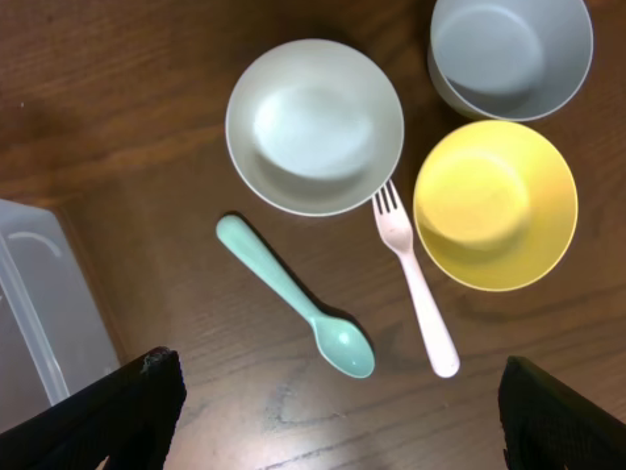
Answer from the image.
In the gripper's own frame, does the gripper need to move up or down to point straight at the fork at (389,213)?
down
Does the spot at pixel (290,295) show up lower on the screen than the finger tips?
no
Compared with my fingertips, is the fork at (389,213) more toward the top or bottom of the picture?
top
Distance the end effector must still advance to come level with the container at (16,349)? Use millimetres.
around 174 millimetres
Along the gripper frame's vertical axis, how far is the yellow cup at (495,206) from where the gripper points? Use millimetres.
51 millimetres down
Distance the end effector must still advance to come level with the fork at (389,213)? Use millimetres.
around 235 millimetres
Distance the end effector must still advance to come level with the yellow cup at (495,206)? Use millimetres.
around 246 millimetres
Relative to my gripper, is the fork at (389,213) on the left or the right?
right
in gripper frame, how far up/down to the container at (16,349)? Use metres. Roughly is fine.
0.14 metres down
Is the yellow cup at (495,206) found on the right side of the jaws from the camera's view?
yes
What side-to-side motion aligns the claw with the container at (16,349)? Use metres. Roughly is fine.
0.24 metres to the left
